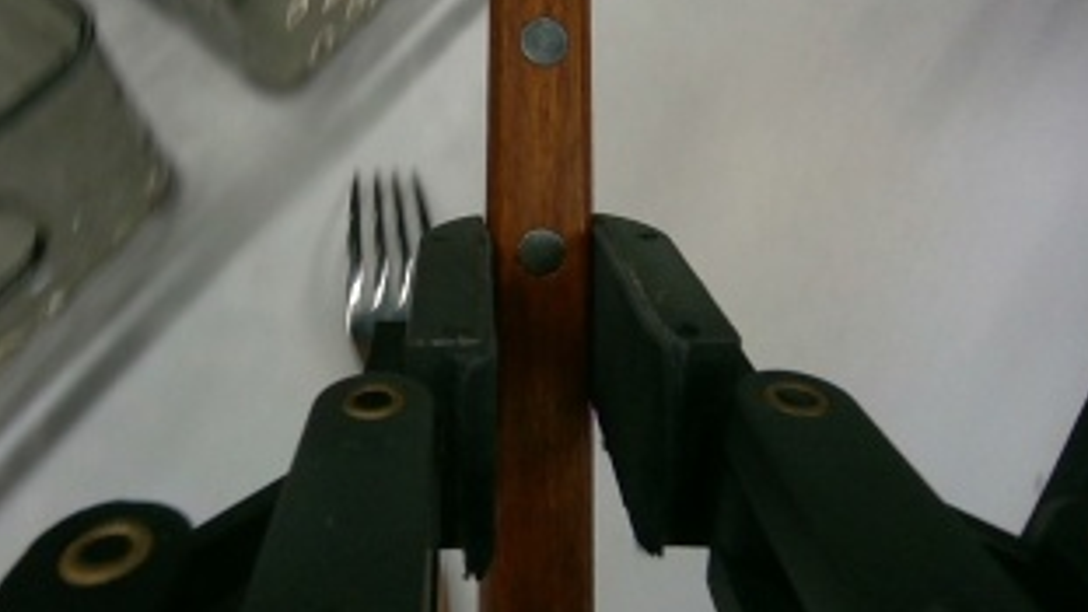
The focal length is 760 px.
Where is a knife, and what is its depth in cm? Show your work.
Position in the image: (540, 582)
Edges: (491, 227), (589, 227)
Size in the image = 589 - 491 = 98 px
Actual size ≈ 1.1 cm
Depth = focal length · actual size / size in the image = 760 · 1.1 / 98 = 8.5 cm
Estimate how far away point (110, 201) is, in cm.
17.7
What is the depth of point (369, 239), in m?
0.206
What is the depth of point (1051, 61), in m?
0.258
